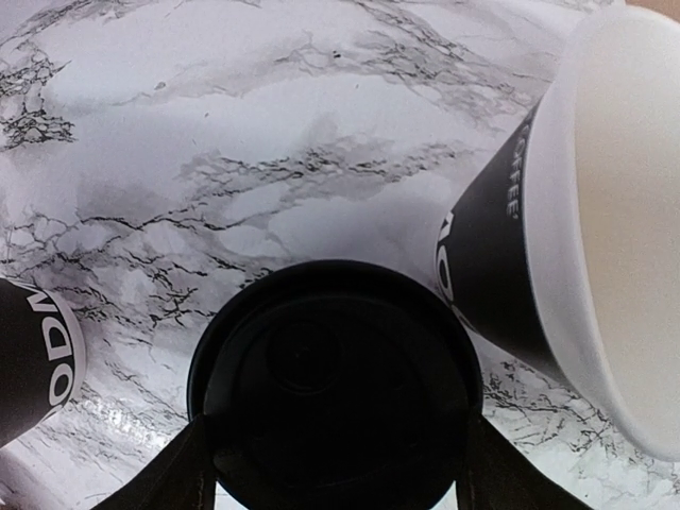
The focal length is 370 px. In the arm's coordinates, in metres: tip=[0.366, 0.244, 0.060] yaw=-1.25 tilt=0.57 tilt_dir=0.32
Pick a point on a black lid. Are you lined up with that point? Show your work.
Black lid: at (332, 384)
Going straight down, the gripper lands at: (335, 437)
Offset right in the image: about -0.001 m
Offset up in the image: about 0.018 m
Image right, in the arm's axes = (cos(yaw), sin(yaw)) = (cos(-1.25), sin(-1.25)) = (0.315, -0.949)
Image up, in the arm's axes = (-sin(yaw), cos(yaw)) = (0.949, 0.315)
Move = offset right * image right + offset up * image up = -0.001 * (0.315, -0.949) + 0.018 * (0.949, 0.315) = (0.017, 0.007) m
Target = tip + move = (0.366, 0.244) + (0.017, 0.007) = (0.383, 0.251) m
Length of the move = sqrt(0.017^2 + 0.007^2) = 0.018 m
Lined up (within 0.02 m)? 0.018 < 0.02, so yes
